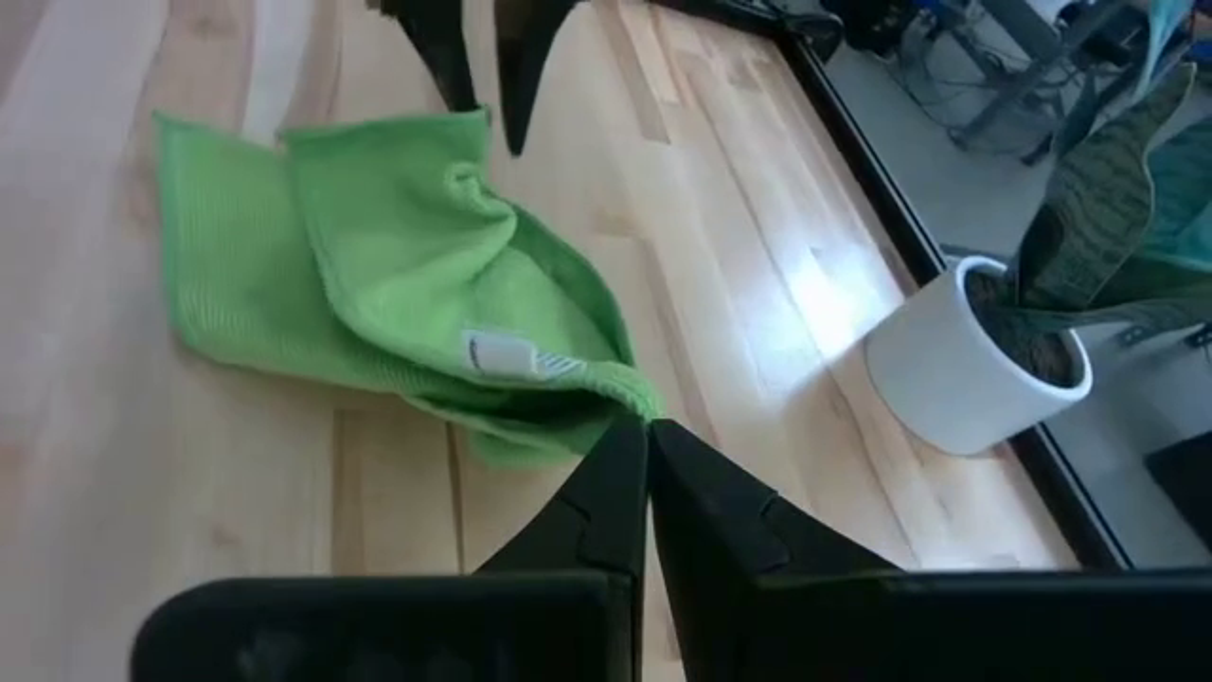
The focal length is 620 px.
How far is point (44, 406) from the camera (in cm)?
20.3
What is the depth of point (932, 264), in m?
0.46
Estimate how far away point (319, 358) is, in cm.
23.5
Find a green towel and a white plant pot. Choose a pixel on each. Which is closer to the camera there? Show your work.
Green towel: pixel (364, 275), depth ≈ 23.9 cm
White plant pot: pixel (966, 398), depth ≈ 33.5 cm
Depths: 23.9 < 33.5
Closer to the camera: green towel
